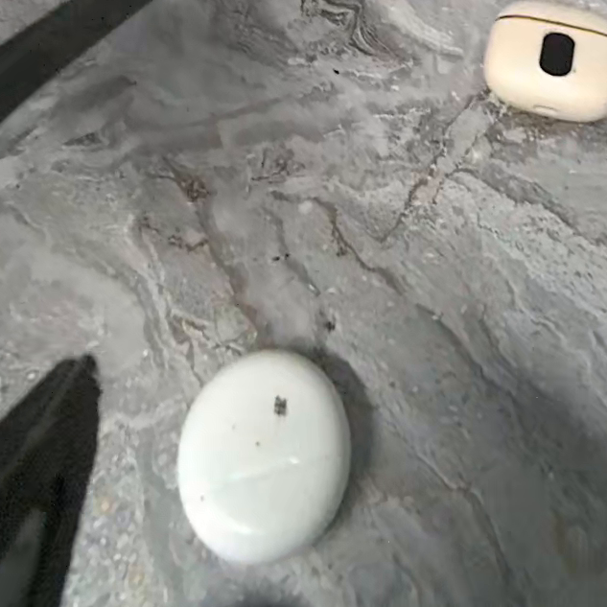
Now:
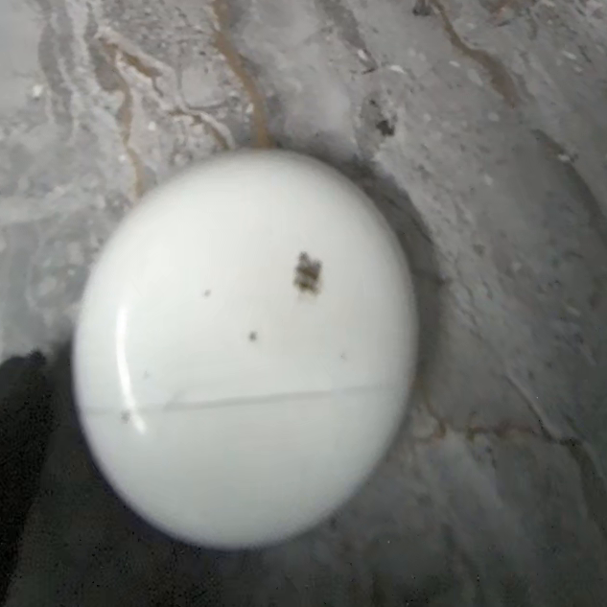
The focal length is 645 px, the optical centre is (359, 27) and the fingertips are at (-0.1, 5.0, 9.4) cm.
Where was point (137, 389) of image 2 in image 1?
[205, 483]
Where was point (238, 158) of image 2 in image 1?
[244, 359]
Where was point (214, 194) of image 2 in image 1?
[232, 377]
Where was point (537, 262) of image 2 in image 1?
[427, 383]
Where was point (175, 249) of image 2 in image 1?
[215, 410]
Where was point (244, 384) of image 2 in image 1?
[255, 467]
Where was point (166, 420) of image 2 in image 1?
[221, 495]
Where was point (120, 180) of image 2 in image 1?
[192, 391]
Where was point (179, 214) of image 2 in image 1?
[215, 392]
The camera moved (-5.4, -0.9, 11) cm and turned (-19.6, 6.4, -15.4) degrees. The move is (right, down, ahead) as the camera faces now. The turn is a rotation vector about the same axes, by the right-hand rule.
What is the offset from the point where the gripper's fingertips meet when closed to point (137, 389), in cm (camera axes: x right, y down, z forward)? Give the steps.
Match in image 1: (205, 483)
Lens distortion: small, but non-square pixels can throw off triangulation
Depth by eye ≈ 8.4 cm
Right of the camera ≈ -2.9 cm
Down from the camera ≈ 4.4 cm
Offset = (right, down, depth) − fingertips = (-2.9, 4.4, 8.4) − (-0.1, 5.0, 9.4) = (-2.8, -0.6, -1.0) cm
Between the fingers? maybe
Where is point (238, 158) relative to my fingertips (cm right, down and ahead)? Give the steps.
Match in image 1: (244, 359)
Lens distortion: small
Without the rotation = (244, 359) rotated by (19.6, -6.4, 15.4) degrees = (132, 74)
Parallax in x = 132 − 238 = -106 px
Pixels from centre = 132 − 359 = -227 px
Depth = (focal length × move right − pixels from centre × move ahead) ÷ parallax = (645 × (-5.4) − (-227) × 11) ÷ (-106) = (-3483 − (-2497)) ÷ (-106) = -986 ÷ (-106) = 9.3 cm
Right of the camera = (x − centre x) × depth ÷ focal length = (238 − 359) × 9.3 ÷ 645 = -1.7 cm
Down from the camera = (y − centre y) × depth ÷ focal length = (158 − 27) × 9.3 ÷ 645 = 1.9 cm
Offset = (right, down, depth) − fingertips = (-1.7, 1.9, 9.3) − (-0.1, 5.0, 9.4) = (-1.6, -3.1, -0.1) cm
Between the fingers? no
